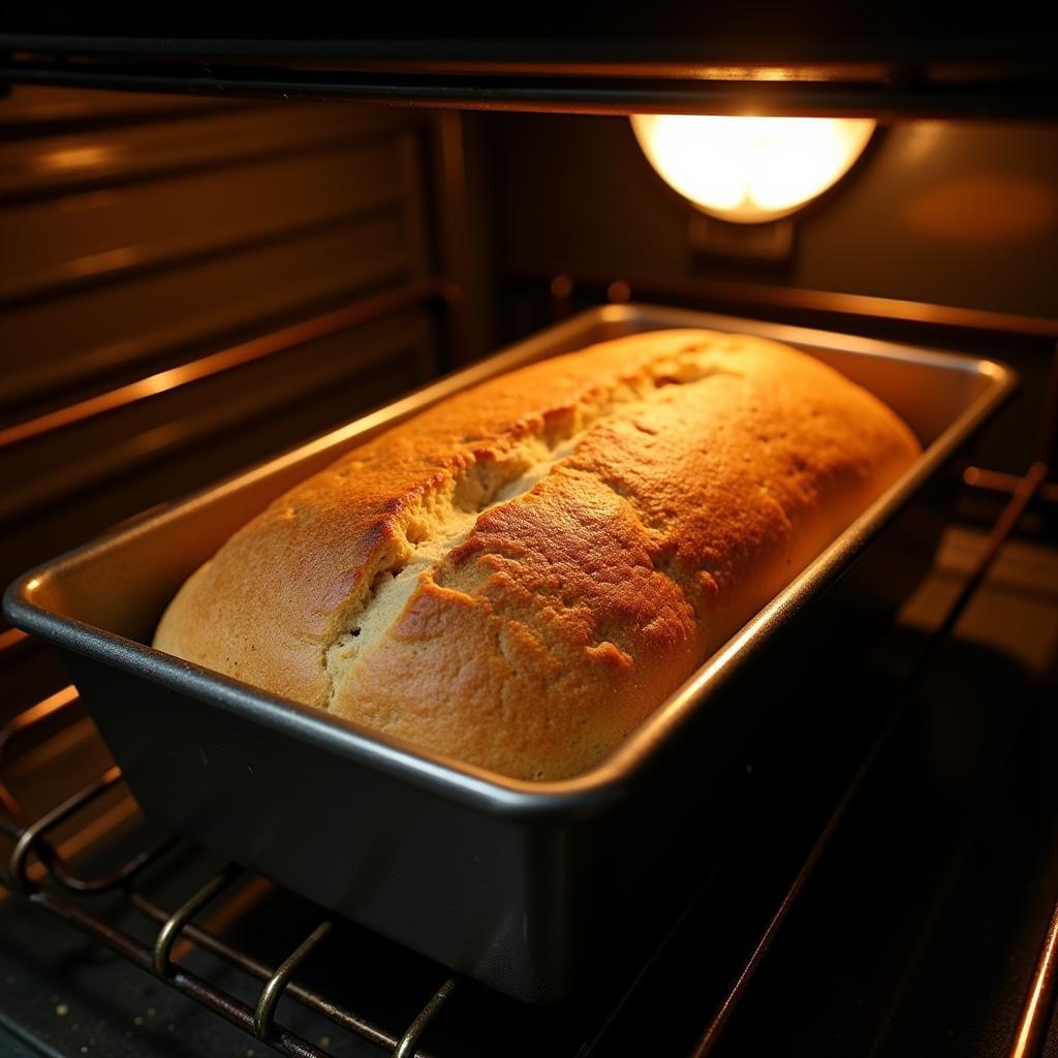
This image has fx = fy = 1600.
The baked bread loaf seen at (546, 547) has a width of 0.098 m.
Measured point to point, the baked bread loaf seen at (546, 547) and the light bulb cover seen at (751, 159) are 0.220 m apart.
